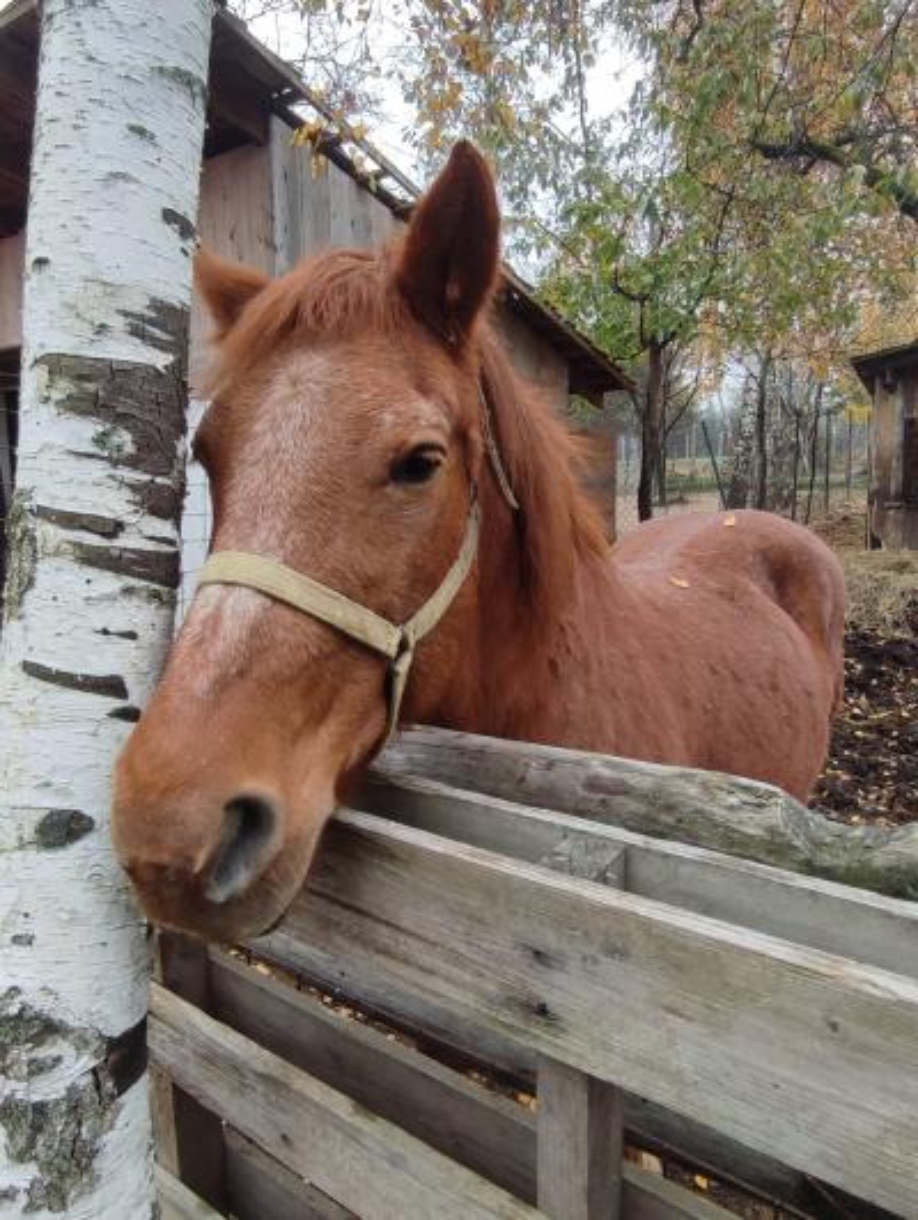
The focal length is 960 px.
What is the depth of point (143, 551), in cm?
108.9
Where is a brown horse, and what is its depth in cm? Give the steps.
Pixel: (391, 530)
Edge pixels: (198, 599), (825, 551)
Size in the image = sqrt((825 - 198)^2 + (599 - 551)^2) = 629 px
True size: about 85.0 cm
Depth = focal length * true size / size in the image = 960 * 85.0 / 629 = 129.7 cm
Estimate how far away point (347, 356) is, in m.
1.25
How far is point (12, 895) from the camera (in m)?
1.01
